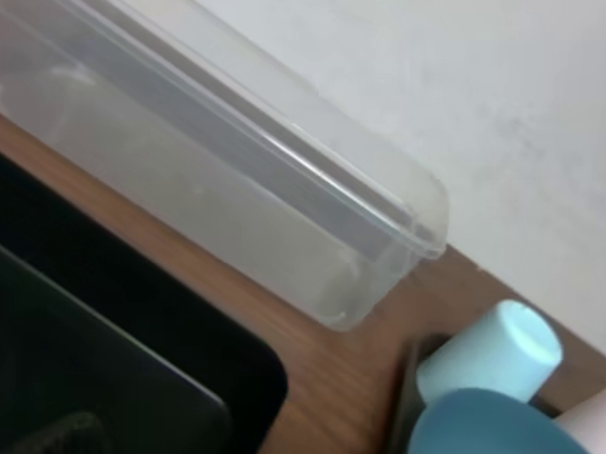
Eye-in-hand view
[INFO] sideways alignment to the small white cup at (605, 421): 154 mm to the right
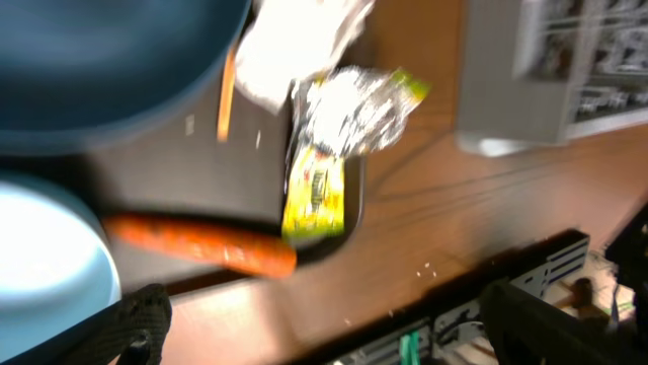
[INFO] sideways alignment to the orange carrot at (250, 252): 53 mm to the left
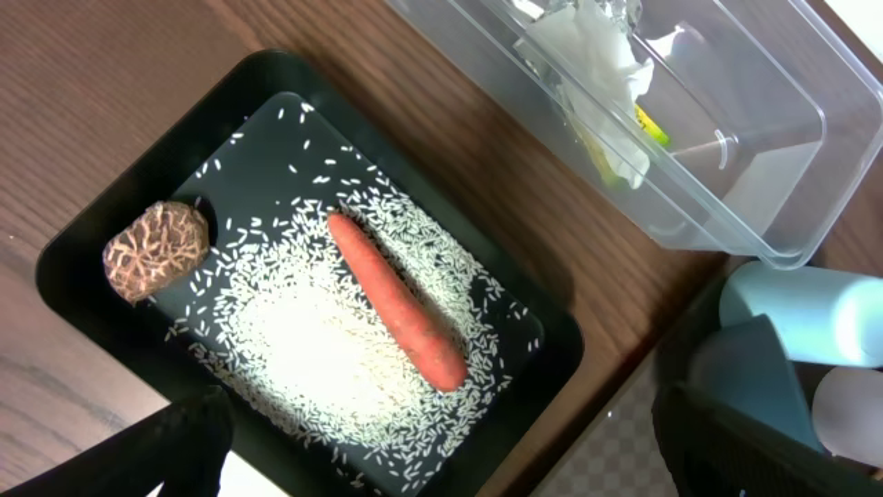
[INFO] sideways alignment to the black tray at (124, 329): 188 mm to the left
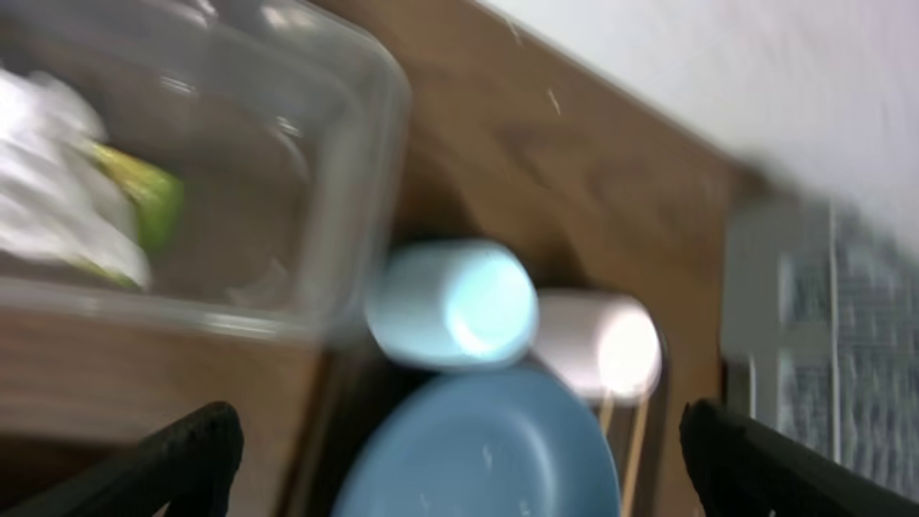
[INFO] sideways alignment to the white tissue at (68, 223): 158 mm to the left
